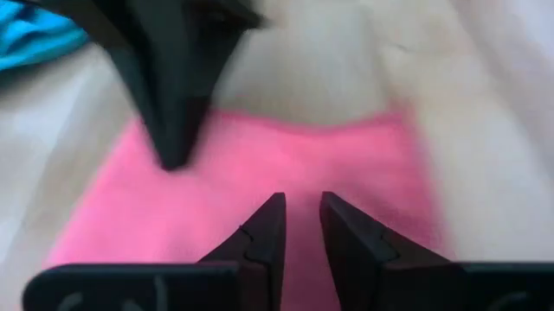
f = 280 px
If the robot grabbed at the view's centre and missed the pink towel seen at x=157, y=216, which way should the next attempt move, left or right?
Answer: left
To centre the blue towel seen at x=41, y=34 in the shot, which way should the camera pan, left or right?
Answer: left
